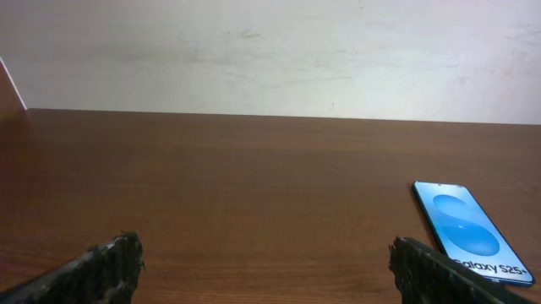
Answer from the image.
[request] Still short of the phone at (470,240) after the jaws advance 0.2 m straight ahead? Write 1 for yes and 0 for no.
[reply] 0
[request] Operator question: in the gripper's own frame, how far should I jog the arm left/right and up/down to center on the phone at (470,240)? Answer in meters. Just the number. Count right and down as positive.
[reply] 0.232, 0.158
